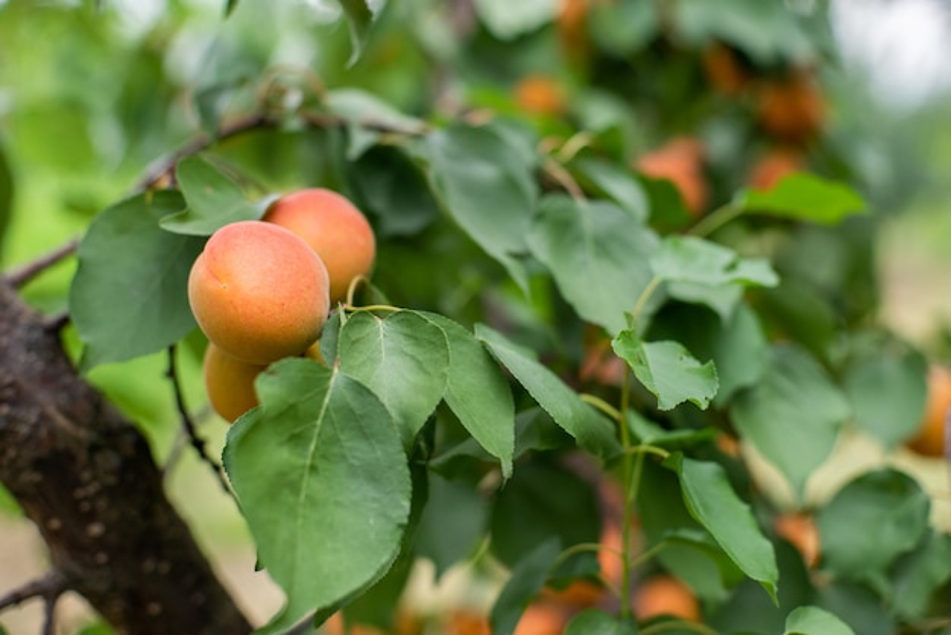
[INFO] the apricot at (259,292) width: 4.3 cm.
